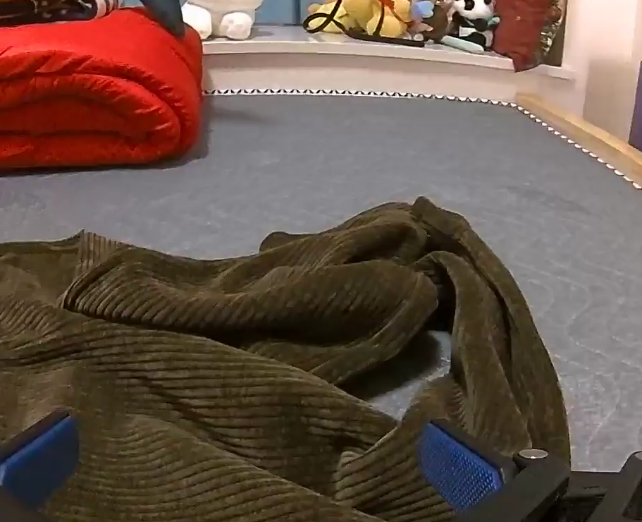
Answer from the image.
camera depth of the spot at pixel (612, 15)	1303 millimeters
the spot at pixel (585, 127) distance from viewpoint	1123 millimeters
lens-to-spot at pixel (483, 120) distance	1231 millimeters
